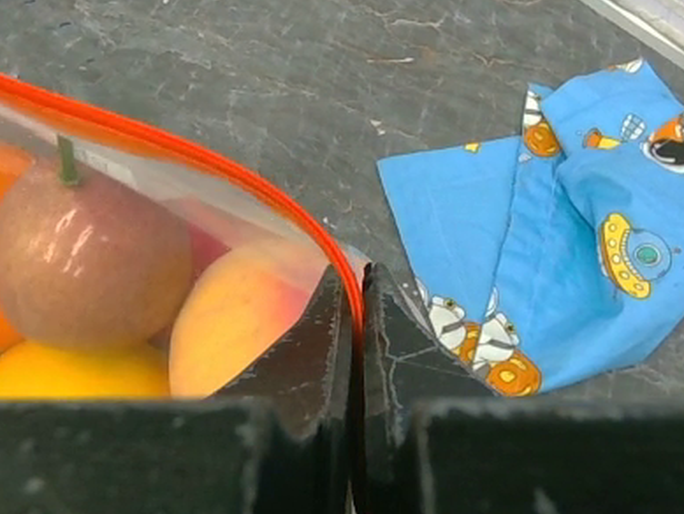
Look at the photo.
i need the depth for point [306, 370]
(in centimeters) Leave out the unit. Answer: 9.1
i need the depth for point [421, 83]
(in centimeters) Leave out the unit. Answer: 46.1
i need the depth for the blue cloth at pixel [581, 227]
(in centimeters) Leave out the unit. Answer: 43.8
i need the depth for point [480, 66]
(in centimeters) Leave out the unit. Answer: 47.7
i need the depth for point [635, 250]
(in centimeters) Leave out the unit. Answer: 39.2
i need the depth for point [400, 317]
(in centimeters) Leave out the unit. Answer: 11.2
